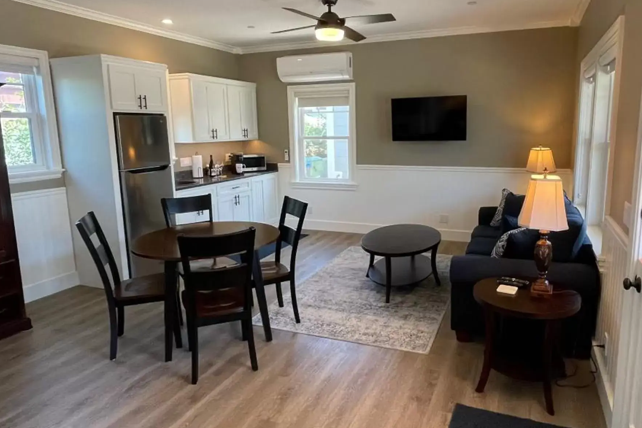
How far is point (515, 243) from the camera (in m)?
2.947
